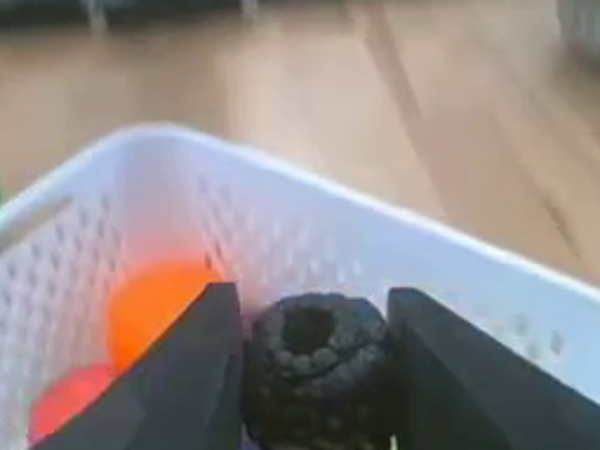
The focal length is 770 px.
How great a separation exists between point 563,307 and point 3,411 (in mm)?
191

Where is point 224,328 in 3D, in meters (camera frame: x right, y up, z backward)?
(-0.009, -0.012, -0.090)

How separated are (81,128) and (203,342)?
381 mm

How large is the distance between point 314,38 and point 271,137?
0.118 meters

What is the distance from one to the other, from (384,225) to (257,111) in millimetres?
221

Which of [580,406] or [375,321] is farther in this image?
[375,321]

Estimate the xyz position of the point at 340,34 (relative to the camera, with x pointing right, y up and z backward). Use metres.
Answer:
(0.026, 0.129, -0.516)

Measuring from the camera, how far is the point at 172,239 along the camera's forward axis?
0.977 feet

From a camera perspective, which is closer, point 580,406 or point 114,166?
point 580,406

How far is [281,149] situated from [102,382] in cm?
20.2

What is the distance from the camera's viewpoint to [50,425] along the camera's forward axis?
236 mm

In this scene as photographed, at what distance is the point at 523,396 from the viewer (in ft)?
0.250

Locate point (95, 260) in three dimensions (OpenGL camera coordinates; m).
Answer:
(-0.078, -0.013, -0.284)

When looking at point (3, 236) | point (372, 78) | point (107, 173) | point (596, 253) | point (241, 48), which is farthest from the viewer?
point (241, 48)

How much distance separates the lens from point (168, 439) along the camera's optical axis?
0.064 metres

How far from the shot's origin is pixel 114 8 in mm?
528

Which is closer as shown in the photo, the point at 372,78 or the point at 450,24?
the point at 372,78

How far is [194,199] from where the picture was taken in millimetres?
284

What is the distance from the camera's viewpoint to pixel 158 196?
0.942 feet

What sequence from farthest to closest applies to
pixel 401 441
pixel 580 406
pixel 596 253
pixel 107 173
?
pixel 596 253 > pixel 107 173 > pixel 401 441 > pixel 580 406

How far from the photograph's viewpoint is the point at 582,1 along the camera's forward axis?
440mm

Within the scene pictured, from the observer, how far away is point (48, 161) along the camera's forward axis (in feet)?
1.364
